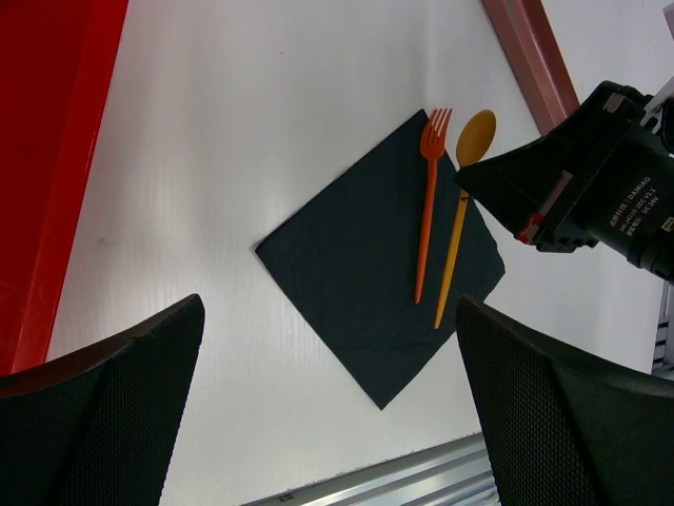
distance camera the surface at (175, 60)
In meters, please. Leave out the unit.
0.272

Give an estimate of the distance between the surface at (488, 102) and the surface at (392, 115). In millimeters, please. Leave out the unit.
114

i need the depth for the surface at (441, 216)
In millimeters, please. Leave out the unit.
391

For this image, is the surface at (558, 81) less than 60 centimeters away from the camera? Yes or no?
Yes.

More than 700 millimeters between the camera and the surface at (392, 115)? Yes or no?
No.

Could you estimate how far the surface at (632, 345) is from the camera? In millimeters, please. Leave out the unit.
585

